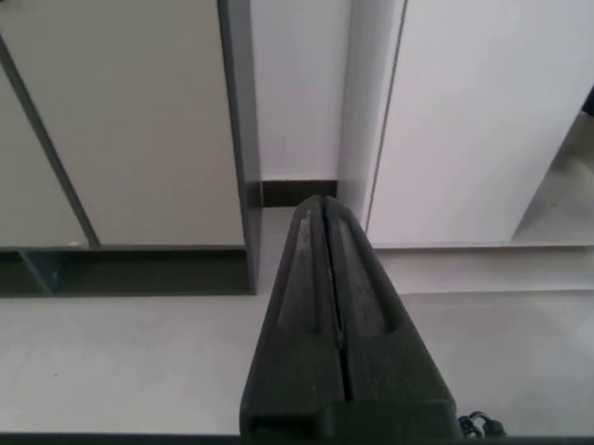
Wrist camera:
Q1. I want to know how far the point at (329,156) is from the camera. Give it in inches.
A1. 38.0 inches

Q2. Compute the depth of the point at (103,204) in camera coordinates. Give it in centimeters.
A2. 65.3 centimeters

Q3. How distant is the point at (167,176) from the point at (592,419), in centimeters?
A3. 84.2 centimeters

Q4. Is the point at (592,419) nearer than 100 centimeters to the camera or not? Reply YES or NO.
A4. YES

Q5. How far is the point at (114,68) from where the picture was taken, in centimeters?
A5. 50.1 centimeters

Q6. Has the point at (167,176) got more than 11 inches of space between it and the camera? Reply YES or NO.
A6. YES

